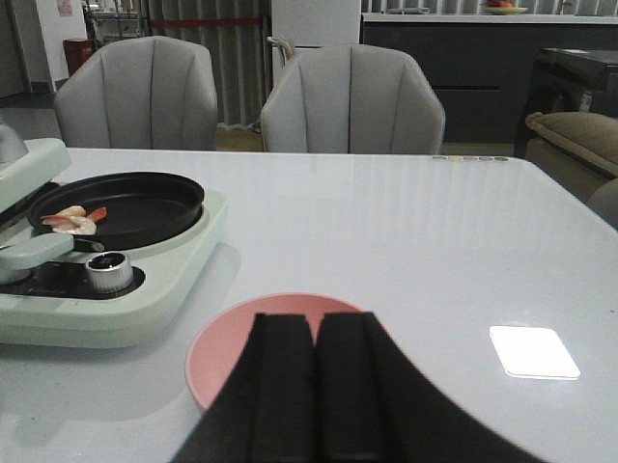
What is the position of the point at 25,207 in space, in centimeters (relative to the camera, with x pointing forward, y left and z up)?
(52.1, 30.5, 1.4)

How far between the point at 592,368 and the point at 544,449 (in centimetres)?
10.5

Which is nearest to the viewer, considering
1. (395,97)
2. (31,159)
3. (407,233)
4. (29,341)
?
(29,341)

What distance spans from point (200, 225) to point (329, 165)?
0.416 m

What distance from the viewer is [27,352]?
39.4 cm

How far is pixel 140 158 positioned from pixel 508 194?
63.6 cm

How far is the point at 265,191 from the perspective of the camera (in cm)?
73.9

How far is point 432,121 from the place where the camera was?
124.2 cm

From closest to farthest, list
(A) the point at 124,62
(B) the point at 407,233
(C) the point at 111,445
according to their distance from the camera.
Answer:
(C) the point at 111,445, (B) the point at 407,233, (A) the point at 124,62

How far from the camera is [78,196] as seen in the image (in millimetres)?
531

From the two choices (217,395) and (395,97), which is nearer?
(217,395)

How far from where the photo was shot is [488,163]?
87.8 centimetres

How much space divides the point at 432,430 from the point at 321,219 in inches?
22.63

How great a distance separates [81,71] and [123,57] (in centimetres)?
13.0

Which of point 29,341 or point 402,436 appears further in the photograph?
point 29,341

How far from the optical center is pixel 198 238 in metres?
0.459

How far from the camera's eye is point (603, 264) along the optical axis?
53.9 centimetres

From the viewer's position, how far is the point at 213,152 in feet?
3.031

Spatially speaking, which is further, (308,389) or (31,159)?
(31,159)

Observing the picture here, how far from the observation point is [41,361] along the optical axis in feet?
1.265

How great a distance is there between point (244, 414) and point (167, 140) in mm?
1552

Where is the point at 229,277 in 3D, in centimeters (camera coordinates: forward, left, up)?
(50.8, 8.2, -6.1)

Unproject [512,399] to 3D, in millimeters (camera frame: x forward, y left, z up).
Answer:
(354, -152, -133)
